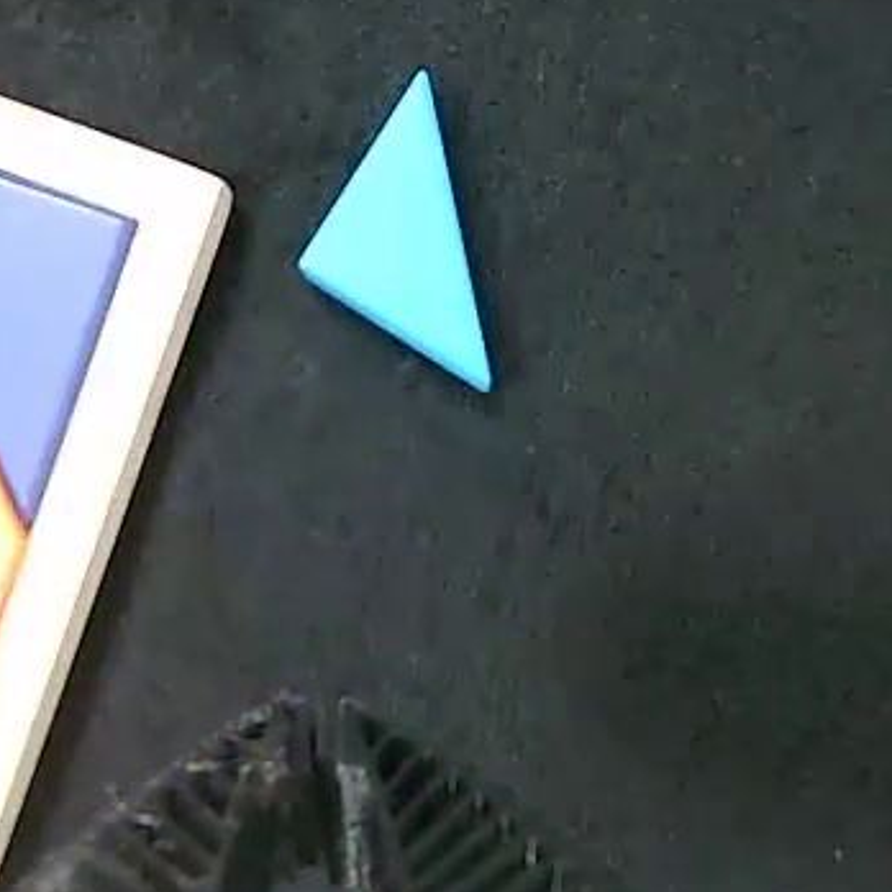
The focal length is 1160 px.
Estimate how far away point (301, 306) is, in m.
0.182
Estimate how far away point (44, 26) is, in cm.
18.2
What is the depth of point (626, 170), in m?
0.180
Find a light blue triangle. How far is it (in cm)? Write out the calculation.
Position in the image: (403, 234)
Opposite edges: (296, 263), (461, 228)
Apparent size = √((461 − 296)² + (263 − 228)²) = 169 px
Physical size ≈ 2.5 cm
Distance = focal length × physical size / apparent size = 1160 × 2.5 / 169 = 17.2 cm
